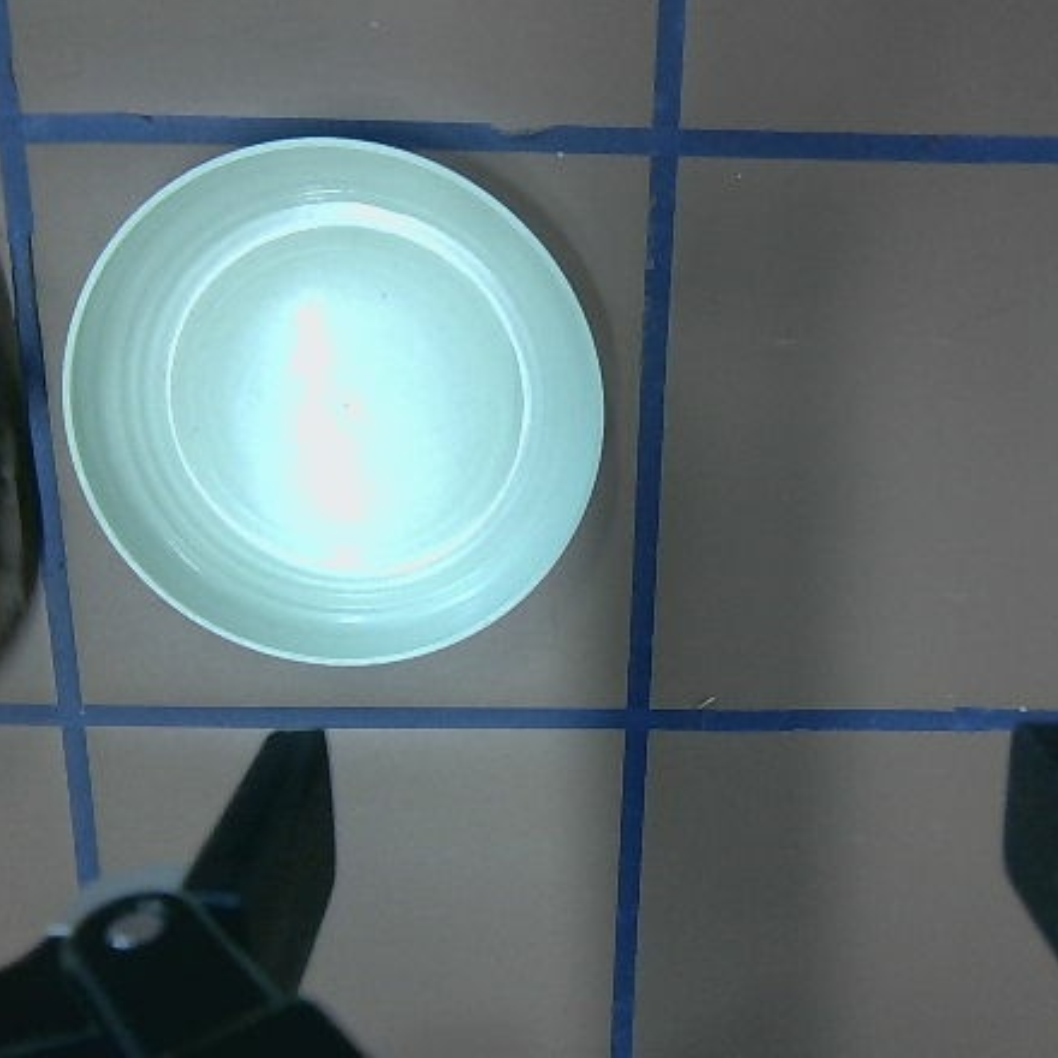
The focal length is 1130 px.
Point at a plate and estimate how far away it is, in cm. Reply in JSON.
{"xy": [335, 395], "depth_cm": 42.8}
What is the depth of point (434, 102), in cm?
40.5
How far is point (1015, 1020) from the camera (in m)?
0.531
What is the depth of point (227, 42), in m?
0.397
